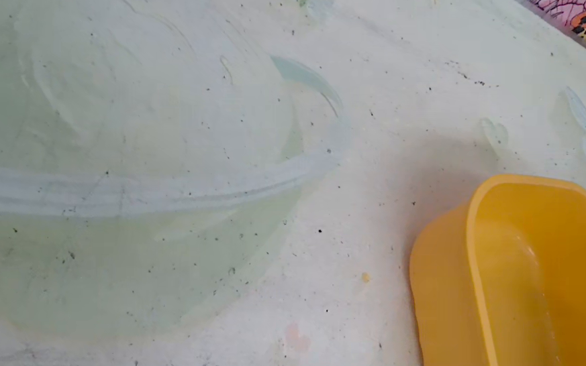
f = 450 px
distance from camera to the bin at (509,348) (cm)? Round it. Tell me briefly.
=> In camera coordinates, the bin at (509,348) has a depth of 31 cm.
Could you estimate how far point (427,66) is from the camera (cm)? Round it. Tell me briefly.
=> The camera is separated from point (427,66) by 38 cm.
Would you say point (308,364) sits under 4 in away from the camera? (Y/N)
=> N
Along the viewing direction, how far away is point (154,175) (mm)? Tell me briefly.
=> The camera is separated from point (154,175) by 241 mm.
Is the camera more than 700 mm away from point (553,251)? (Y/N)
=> N
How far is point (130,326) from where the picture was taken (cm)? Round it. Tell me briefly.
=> The estimated depth of point (130,326) from the camera is 21 cm.
